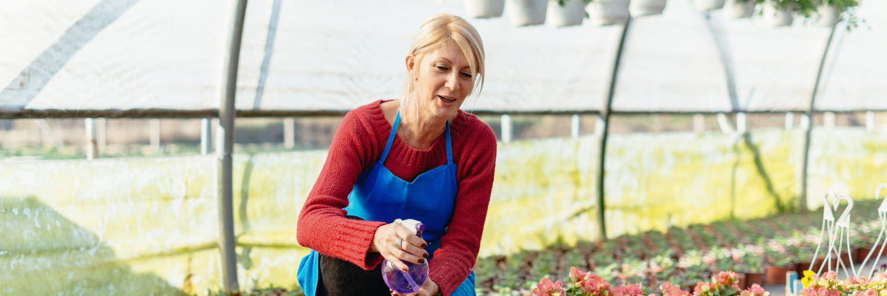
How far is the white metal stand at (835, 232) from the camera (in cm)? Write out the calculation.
Edge pixels: (832, 190), (829, 271)
Real size ~ 29.1 cm
Size in the image = sqrt((832 - 829)**2 + (271 - 190)**2) = 81 px
Focal length ~ 560 px
Depth = focal length * real size / size in the image = 560 * 29.1 / 81 = 201.2 cm
